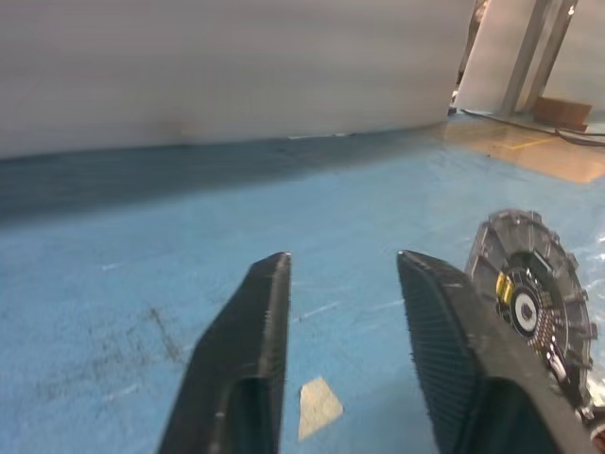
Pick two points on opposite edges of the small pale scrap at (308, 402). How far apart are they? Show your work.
True span ≈ 2.3 cm
Endpoints: (300, 389), (324, 426)
Span in pixels = √((324 - 300)² + (426 - 389)²) = 44 px
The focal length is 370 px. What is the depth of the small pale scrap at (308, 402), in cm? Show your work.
Distance = focal length × true span / span in pixels = 370 × 2.3 / 44 = 19.3 cm
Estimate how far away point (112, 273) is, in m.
0.278
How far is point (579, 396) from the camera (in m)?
0.162
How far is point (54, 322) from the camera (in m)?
0.230
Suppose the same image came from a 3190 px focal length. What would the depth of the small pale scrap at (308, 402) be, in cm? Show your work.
Distance = focal length × true span / span in pixels = 3190 × 2.3 / 44 = 166.7 cm
